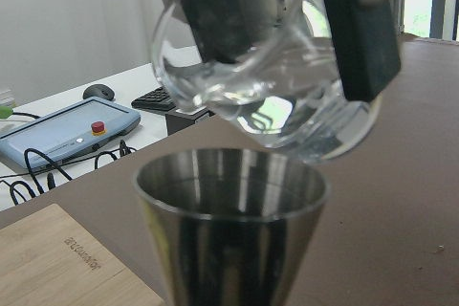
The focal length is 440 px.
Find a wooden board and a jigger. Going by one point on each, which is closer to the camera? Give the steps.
Wooden board: at (42, 268), depth ≈ 47.5 cm
Jigger: at (218, 236), depth ≈ 10.1 cm
Compare the depths: 10.1 < 47.5
Closer to the camera: jigger
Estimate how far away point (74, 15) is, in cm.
271.0
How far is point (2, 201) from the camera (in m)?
0.82
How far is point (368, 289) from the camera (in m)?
0.42
